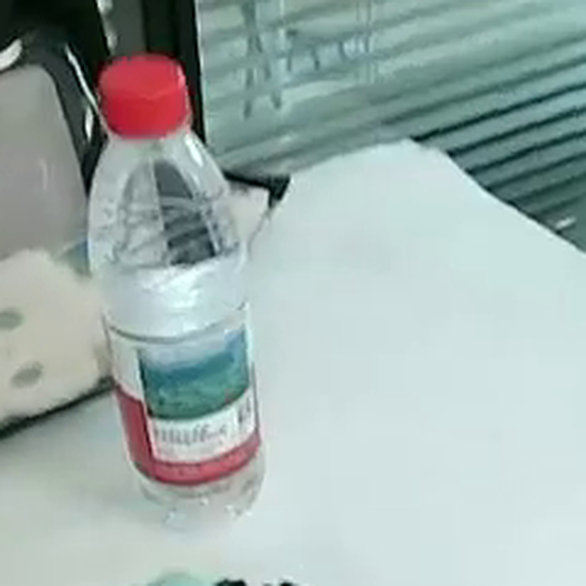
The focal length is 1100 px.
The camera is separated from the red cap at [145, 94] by 0.39 metres.
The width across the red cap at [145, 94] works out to 0.03 metres.
